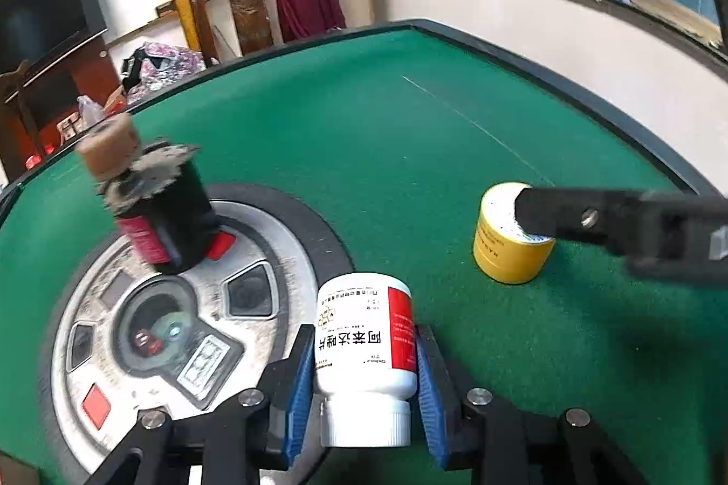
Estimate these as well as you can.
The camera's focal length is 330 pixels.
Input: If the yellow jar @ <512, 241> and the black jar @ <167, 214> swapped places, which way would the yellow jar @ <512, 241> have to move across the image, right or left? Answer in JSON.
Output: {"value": "left"}
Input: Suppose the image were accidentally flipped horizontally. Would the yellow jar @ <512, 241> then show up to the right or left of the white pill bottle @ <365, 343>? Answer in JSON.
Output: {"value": "left"}
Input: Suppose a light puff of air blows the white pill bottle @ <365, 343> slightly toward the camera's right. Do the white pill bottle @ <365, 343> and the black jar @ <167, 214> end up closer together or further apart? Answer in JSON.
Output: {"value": "further apart"}
